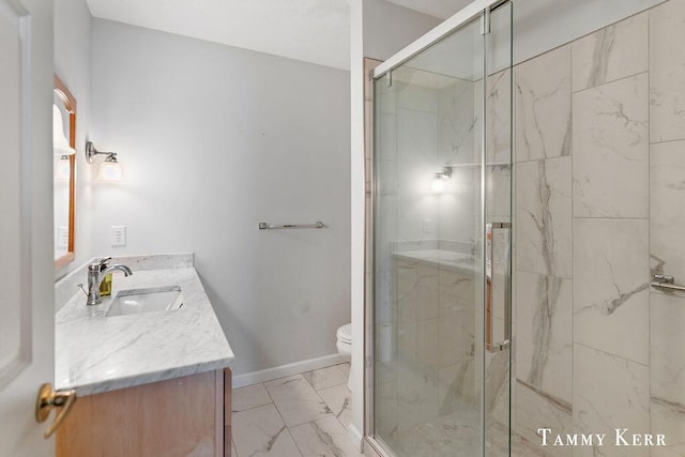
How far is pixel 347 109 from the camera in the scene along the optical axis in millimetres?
2799

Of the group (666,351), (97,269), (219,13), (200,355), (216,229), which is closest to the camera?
(200,355)

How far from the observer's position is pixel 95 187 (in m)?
2.06

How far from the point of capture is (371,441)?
5.75 ft

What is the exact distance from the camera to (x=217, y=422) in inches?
39.2

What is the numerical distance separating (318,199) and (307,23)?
1.21 m

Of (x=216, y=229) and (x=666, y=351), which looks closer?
(x=666, y=351)

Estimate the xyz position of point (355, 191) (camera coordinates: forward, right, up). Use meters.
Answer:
(1.87, 0.07, 0.21)

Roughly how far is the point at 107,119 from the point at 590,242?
2714 millimetres

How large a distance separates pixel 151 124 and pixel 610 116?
2.50m

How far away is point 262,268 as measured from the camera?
2.53 m

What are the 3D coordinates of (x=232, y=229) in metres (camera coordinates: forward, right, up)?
(2.44, -0.79, -0.01)

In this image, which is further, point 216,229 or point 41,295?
point 216,229

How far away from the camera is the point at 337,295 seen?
281 centimetres

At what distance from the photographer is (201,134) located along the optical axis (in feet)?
7.63

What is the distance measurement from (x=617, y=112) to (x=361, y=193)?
3.79 feet

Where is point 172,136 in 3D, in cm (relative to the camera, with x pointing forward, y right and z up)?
(224, -113, 61)

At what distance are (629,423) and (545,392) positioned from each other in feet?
1.17

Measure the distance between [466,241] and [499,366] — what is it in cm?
57

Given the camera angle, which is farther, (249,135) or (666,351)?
(249,135)

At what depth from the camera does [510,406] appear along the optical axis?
1.08 meters

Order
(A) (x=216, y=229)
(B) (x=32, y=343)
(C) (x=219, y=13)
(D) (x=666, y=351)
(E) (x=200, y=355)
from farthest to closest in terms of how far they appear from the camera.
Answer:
(A) (x=216, y=229) > (C) (x=219, y=13) > (D) (x=666, y=351) > (E) (x=200, y=355) > (B) (x=32, y=343)

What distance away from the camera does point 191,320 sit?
125cm
